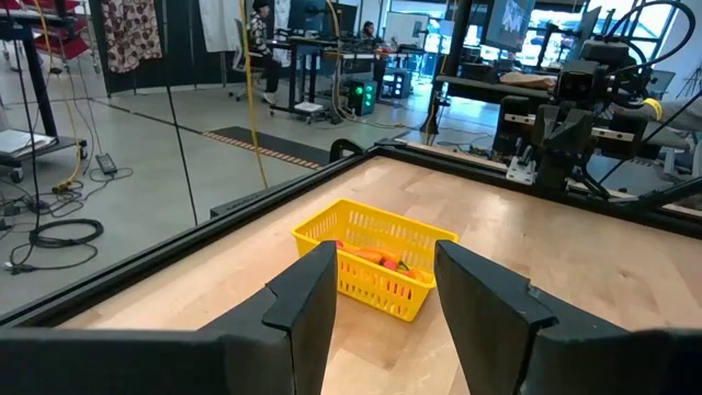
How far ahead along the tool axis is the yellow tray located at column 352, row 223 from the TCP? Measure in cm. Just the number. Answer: 30.8
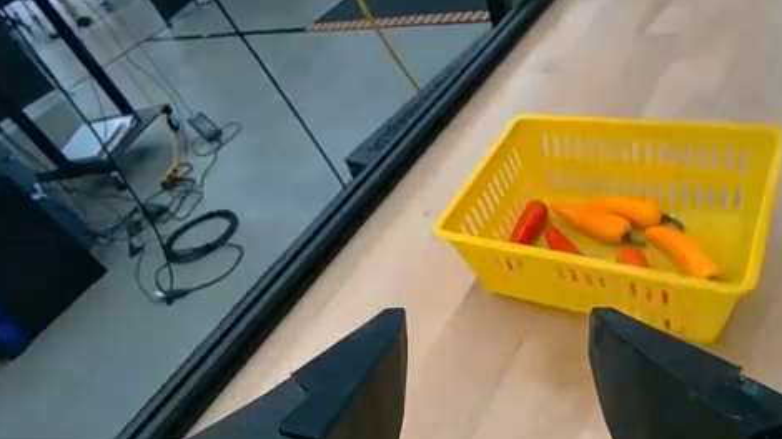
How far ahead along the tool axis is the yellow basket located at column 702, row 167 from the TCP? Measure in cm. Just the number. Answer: 19.5
